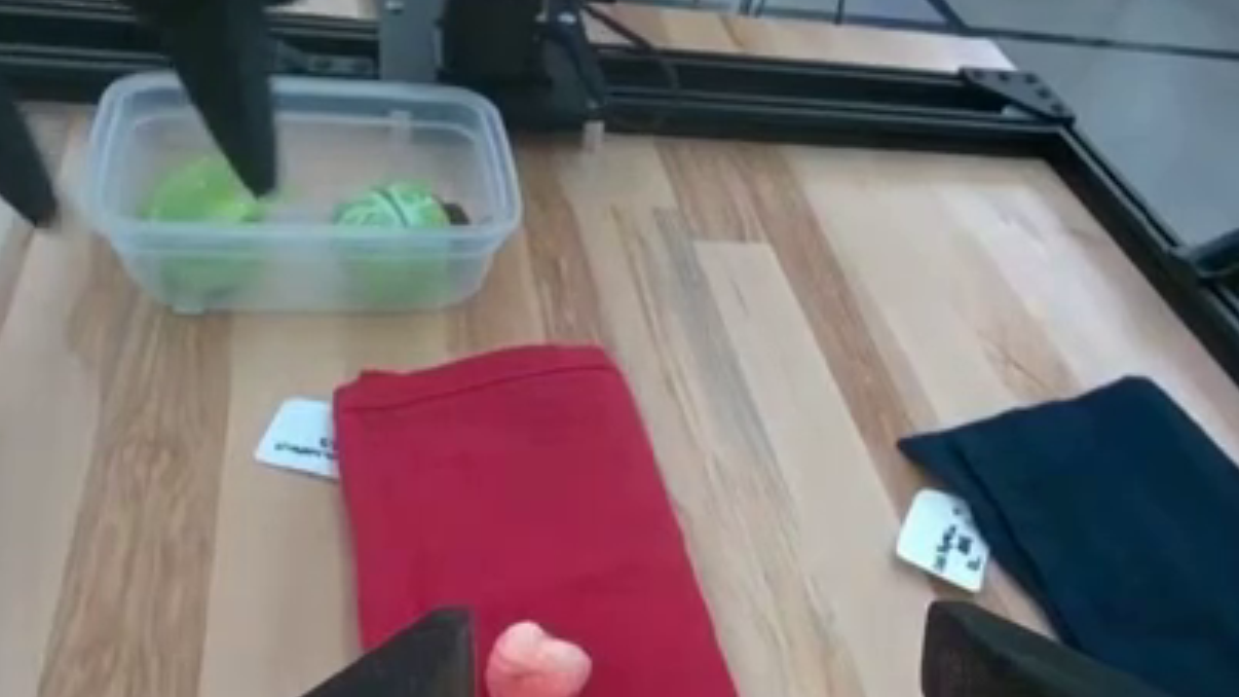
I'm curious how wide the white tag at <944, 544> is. 3.4 cm
